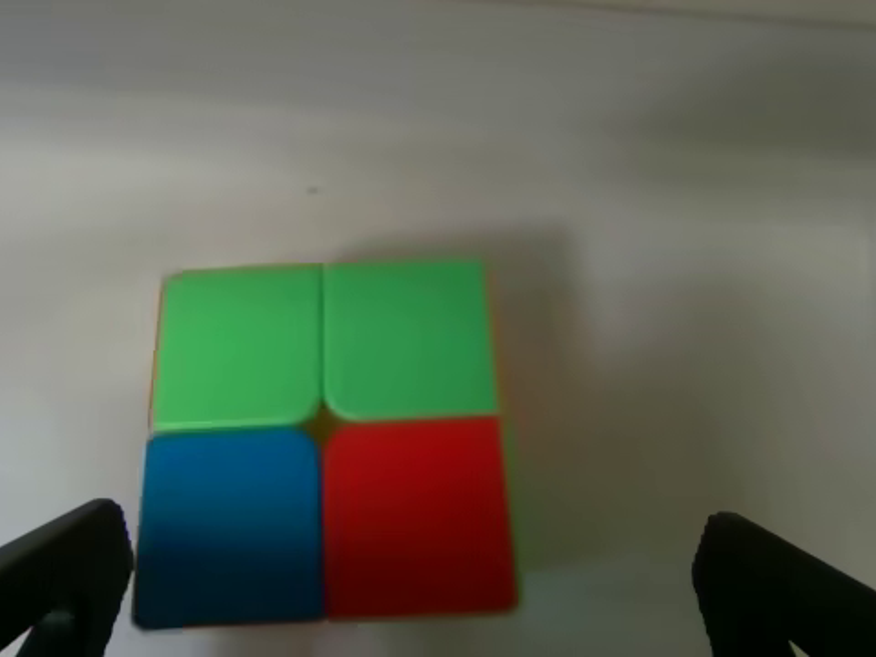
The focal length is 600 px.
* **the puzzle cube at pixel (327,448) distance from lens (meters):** 0.109
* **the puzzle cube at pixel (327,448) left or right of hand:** left
